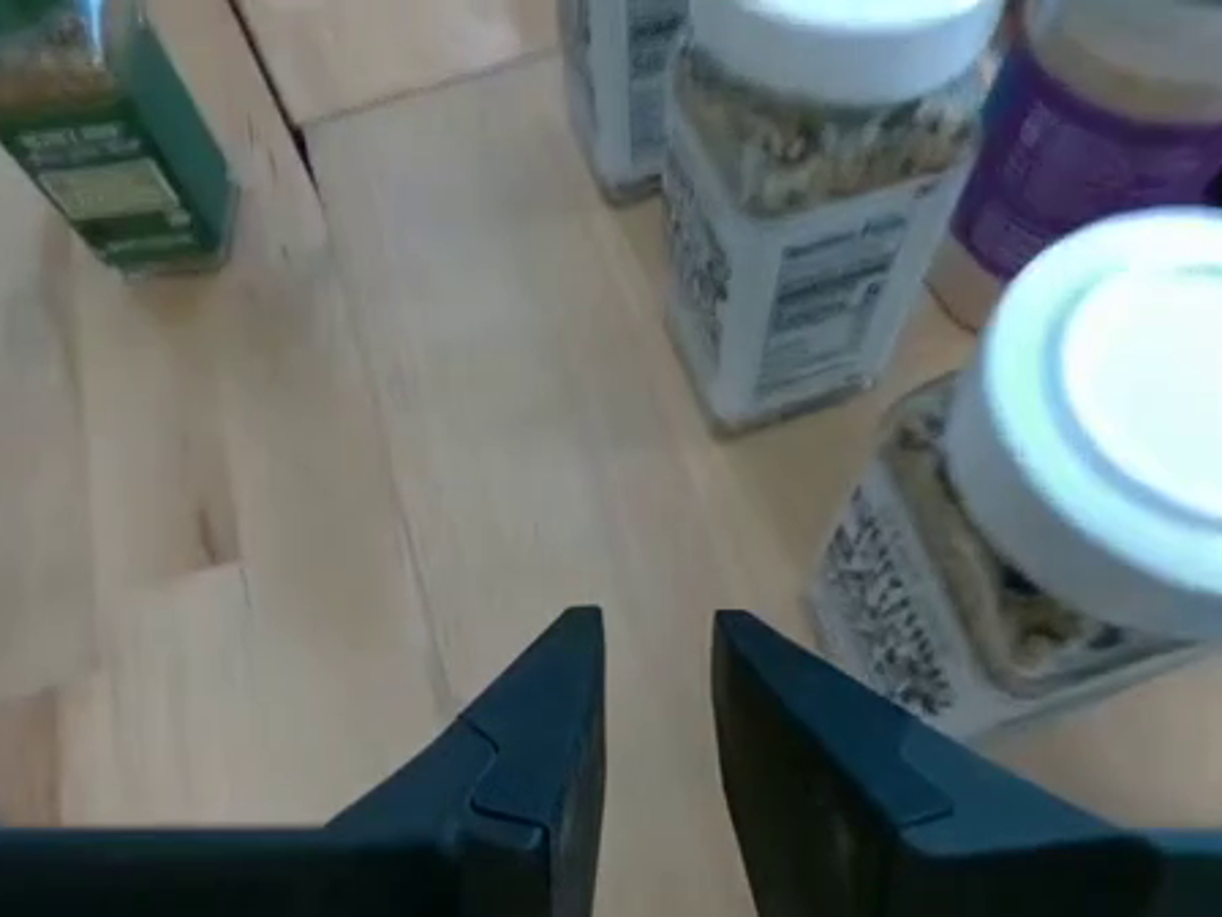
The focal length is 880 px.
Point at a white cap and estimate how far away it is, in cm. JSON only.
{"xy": [1190, 439], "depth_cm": 8.4}
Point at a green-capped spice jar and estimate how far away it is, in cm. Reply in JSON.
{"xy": [63, 77], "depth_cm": 22.7}
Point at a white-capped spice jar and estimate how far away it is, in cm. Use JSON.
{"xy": [632, 44], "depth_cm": 19.2}
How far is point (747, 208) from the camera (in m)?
0.140
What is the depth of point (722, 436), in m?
0.207
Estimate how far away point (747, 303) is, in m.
0.158
